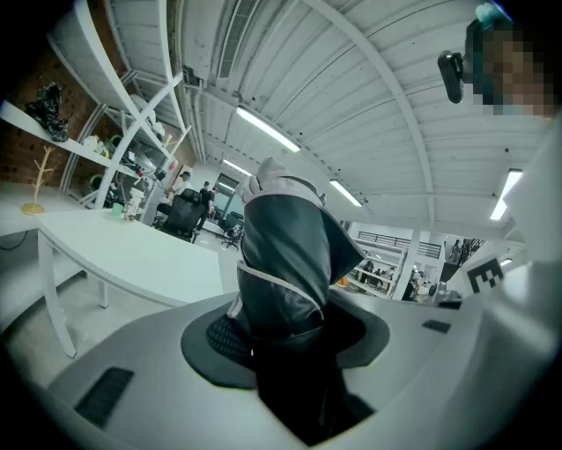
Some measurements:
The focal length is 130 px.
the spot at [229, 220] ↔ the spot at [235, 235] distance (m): 0.7
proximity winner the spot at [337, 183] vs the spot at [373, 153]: spot at [373, 153]
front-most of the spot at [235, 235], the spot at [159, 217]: spot at [159, 217]
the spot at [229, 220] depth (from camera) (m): 4.6
